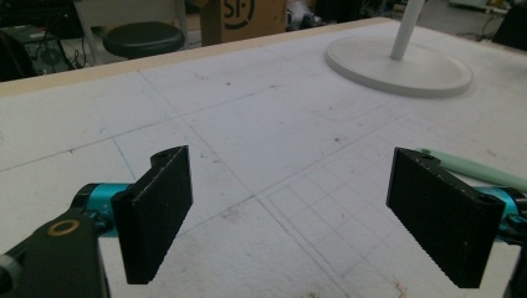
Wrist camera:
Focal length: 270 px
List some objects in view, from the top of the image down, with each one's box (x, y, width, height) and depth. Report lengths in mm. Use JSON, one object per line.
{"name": "cardboard box", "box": [195, 0, 92, 46], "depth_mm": 1637}
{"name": "black stool", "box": [103, 22, 82, 38], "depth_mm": 1024}
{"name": "white round stand base", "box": [326, 37, 146, 61], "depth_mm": 385}
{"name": "green pen", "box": [416, 148, 111, 44], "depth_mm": 234}

